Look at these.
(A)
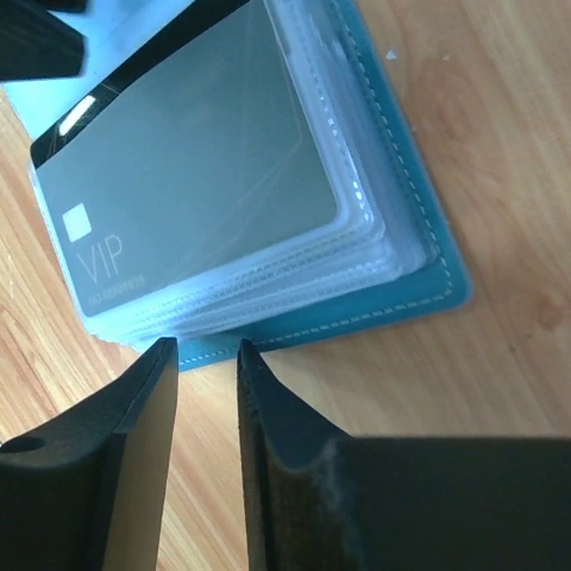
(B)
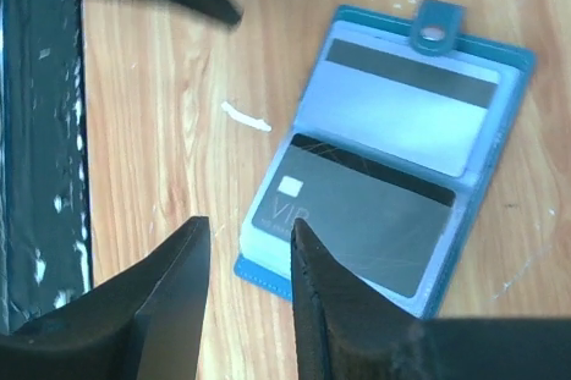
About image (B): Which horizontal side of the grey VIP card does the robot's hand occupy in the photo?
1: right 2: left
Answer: 2: left
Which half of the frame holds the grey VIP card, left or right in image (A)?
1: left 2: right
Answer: 1: left
